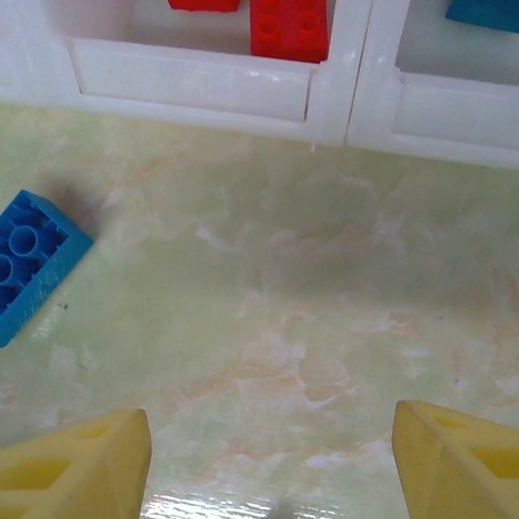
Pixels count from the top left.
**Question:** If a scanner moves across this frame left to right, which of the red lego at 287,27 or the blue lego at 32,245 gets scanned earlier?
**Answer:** the blue lego

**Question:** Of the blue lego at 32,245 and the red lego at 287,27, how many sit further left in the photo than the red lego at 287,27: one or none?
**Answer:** one

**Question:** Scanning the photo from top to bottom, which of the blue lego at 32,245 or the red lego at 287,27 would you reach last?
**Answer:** the blue lego

